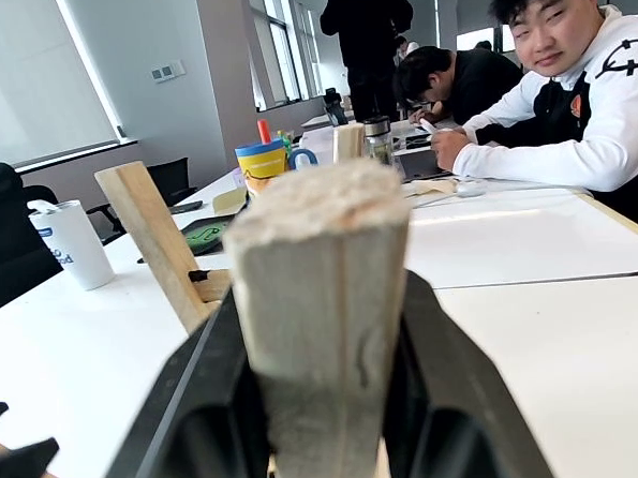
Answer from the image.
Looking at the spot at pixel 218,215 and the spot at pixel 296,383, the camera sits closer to the spot at pixel 296,383.
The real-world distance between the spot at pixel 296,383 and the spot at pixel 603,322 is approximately 37.9 centimetres.
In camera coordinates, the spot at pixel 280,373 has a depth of 5.9 centimetres.
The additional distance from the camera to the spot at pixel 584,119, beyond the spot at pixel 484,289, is 33.8 centimetres.
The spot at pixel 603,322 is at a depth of 31.0 centimetres.
